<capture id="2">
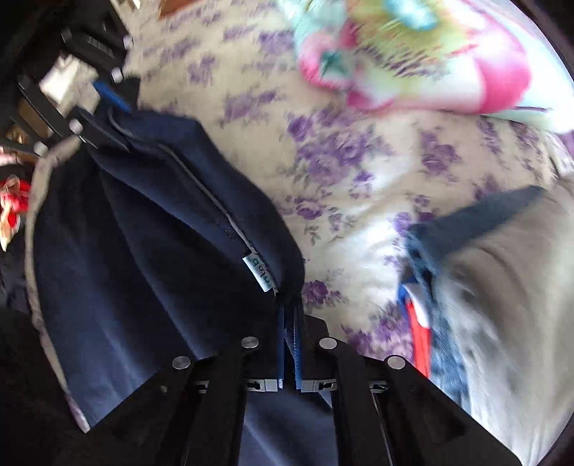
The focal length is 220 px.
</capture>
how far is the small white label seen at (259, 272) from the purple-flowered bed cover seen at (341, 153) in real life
Around 3.7 inches.

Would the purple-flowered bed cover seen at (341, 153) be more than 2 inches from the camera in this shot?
yes

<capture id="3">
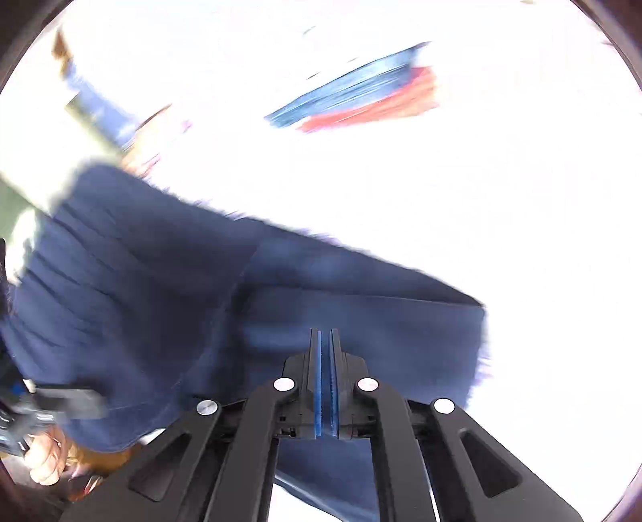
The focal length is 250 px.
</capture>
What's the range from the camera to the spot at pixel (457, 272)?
I'd say 7.9 inches.

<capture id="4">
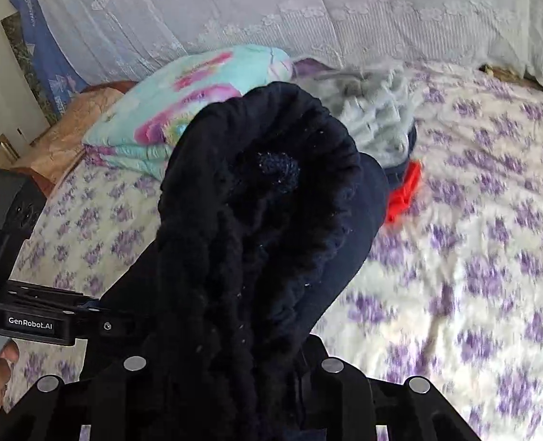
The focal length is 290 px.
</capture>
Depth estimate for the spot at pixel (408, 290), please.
Estimated at 13.2 inches.

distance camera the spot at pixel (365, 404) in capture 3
About 2.9 inches from the camera.

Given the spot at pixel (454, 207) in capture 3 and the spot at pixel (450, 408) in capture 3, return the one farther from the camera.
The spot at pixel (454, 207) in capture 3 sits farther back.

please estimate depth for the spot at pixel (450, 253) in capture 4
Maybe 14.0 inches.

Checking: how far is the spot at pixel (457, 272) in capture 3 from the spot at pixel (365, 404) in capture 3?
6.7 inches or so.

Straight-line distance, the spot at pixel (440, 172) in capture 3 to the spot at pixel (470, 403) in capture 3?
Around 9.4 inches, point to point.

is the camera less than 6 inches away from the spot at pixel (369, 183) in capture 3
no

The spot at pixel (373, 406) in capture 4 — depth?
About 2.6 inches from the camera.

